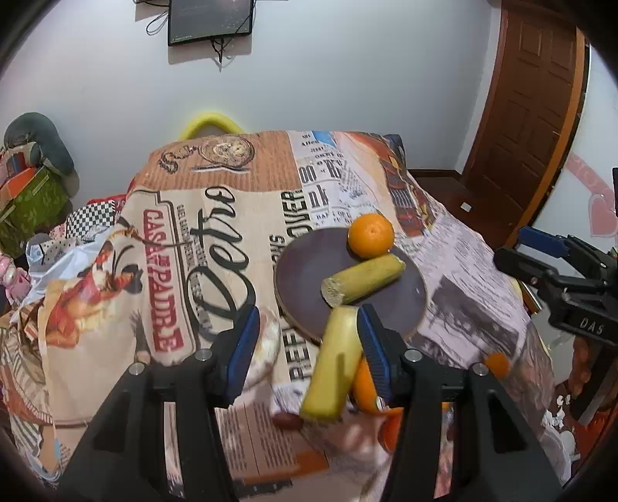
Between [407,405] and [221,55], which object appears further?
[221,55]

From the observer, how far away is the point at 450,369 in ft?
0.215

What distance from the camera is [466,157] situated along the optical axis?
173.9 cm

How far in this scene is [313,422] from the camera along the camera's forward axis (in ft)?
0.575

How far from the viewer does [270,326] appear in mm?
229

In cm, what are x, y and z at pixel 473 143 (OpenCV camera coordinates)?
(146.7, -94.7, 159.7)

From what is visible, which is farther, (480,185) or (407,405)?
(480,185)

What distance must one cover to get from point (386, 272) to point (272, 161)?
35.3 cm

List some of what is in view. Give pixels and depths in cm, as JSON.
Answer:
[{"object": "pale yellow-green cut stalk", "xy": [365, 278], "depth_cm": 26.7}, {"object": "round orange", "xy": [370, 235], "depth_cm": 30.6}, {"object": "bench", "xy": [185, 247], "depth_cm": 31.4}, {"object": "dark purple round plate", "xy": [309, 278], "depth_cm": 28.9}]

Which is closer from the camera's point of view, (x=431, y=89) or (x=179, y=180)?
(x=179, y=180)

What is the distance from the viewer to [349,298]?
0.257 metres

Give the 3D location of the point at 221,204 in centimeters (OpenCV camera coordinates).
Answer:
(-14.7, -7.3, 37.1)

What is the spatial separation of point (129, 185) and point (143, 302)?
0.515 meters

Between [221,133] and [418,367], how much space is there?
131.1cm

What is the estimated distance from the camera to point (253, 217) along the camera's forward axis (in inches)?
14.80

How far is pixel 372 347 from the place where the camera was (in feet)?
0.284

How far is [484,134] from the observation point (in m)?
1.450

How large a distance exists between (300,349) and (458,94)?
6.851 feet
